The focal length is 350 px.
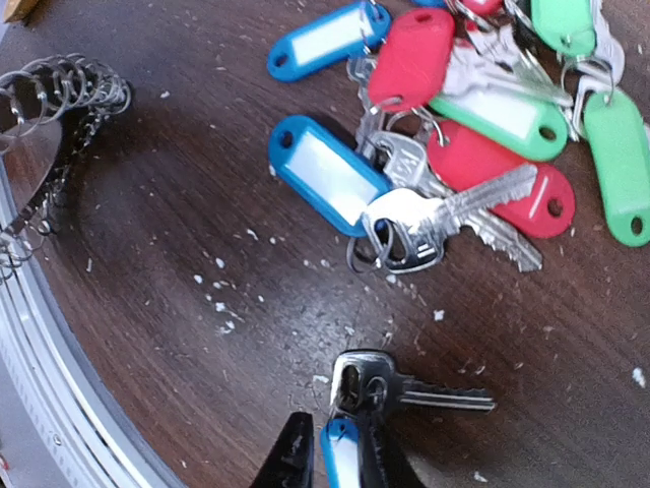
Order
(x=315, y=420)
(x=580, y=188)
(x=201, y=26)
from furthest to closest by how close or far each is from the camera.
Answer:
(x=201, y=26), (x=315, y=420), (x=580, y=188)

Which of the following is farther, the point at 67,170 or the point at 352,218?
the point at 67,170

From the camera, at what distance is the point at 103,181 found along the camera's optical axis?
156 mm

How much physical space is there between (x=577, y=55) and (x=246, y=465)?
0.633 feet

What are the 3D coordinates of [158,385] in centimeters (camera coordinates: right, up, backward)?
(-8.1, -6.9, -14.1)

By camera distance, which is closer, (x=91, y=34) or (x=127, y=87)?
(x=127, y=87)

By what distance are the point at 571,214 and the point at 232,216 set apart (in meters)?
0.115

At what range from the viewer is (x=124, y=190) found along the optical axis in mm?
149

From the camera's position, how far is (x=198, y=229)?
5.16 inches

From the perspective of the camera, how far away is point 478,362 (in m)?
0.095

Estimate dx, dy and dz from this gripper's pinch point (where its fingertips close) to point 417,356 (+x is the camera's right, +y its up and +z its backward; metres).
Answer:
(0.026, 0.019, -0.010)

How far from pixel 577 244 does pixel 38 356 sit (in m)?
0.334

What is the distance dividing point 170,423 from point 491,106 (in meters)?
0.186

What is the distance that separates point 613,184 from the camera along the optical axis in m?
0.077

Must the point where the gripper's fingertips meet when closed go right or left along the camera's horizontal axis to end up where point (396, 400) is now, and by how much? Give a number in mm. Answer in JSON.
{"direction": "right", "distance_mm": 20}

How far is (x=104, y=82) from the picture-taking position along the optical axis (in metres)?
0.135

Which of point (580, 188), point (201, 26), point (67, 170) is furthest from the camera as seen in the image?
point (67, 170)

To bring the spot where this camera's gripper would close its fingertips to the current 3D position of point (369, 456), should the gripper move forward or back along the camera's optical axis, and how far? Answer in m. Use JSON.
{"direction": "back", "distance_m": 0.024}

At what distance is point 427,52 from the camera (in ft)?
0.298

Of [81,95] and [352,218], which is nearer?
[352,218]

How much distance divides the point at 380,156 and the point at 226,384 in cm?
10.4

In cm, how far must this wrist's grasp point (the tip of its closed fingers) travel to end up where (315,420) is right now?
2.5

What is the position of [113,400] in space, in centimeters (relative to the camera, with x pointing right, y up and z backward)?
(-12.4, -9.1, -15.7)

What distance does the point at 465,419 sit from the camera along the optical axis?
0.096m

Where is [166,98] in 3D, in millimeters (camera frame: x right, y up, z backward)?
(-77, 67, -140)

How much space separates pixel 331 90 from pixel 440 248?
2.54 inches

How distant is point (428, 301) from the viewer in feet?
0.332
